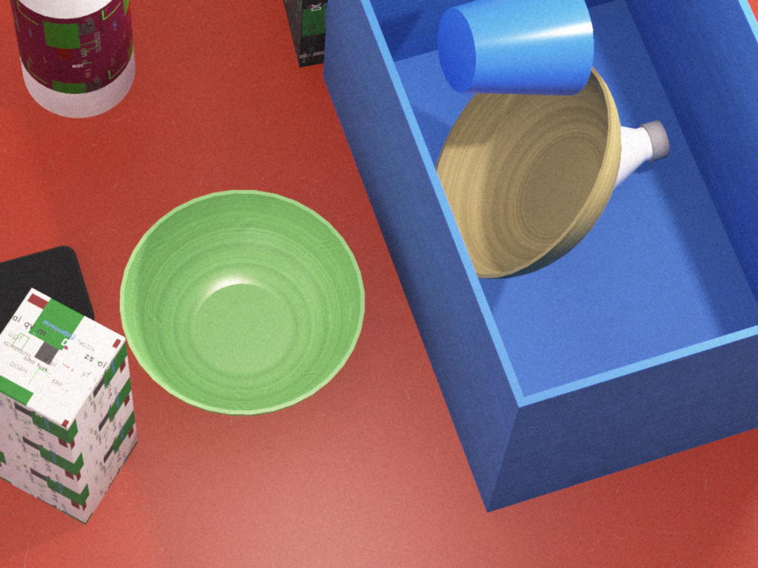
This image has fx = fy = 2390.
Please give distance of the bowl at (x=530, y=174) from pixel (x=698, y=263). Use meters.
0.16
Please give distance of the cup at (x=517, y=46) from the box at (x=64, y=406). Use meters.
0.40
Please give distance of pixel (x=688, y=44) from pixel (x=53, y=98). Use meters.
0.49
Please give distance of pixel (x=11, y=523) from pixel (x=736, y=289). Use meters.
0.57
Please give distance of pixel (x=100, y=440) from pixel (x=716, y=375). Use meters.
0.43
